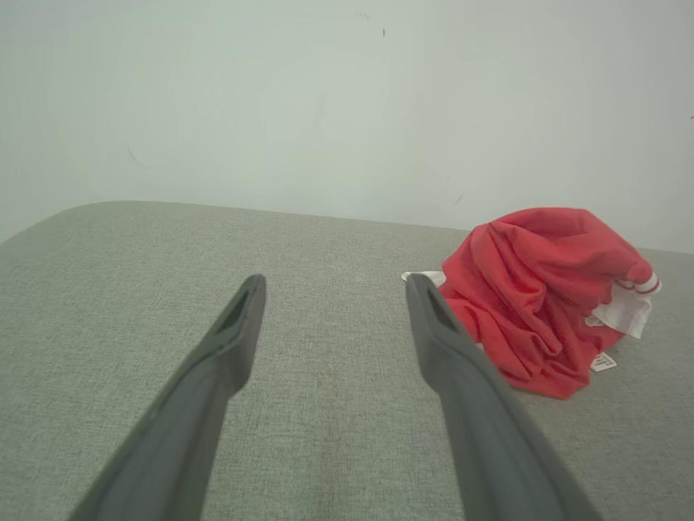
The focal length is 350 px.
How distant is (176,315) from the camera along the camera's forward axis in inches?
10.25

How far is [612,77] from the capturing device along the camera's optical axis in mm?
579

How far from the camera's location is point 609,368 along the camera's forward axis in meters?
0.271

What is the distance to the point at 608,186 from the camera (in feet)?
2.173

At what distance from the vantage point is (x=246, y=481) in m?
0.172

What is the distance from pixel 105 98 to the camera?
1.815ft

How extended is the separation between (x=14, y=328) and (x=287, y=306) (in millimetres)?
203

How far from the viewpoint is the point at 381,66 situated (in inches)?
22.04

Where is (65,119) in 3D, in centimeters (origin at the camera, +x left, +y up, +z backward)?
(47.9, 24.1, -56.2)

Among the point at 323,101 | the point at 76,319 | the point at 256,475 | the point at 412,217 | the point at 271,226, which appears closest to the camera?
the point at 256,475

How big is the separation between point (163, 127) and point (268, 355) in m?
0.517

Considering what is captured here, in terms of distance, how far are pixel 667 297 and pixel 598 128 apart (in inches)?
14.33

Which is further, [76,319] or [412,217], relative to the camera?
[412,217]

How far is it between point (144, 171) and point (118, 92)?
0.130 m

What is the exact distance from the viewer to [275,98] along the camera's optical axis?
0.570 m

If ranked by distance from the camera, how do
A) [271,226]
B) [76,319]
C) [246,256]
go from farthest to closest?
[271,226] → [246,256] → [76,319]

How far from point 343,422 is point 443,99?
0.549 m

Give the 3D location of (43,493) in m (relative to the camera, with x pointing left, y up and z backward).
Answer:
(0.150, -0.115, -0.152)

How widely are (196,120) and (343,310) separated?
47.0 centimetres

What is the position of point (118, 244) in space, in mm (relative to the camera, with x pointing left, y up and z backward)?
(239, 17, -352)

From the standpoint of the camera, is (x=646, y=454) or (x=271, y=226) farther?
(x=271, y=226)

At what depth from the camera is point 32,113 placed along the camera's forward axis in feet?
1.814

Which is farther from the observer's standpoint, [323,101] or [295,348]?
[323,101]
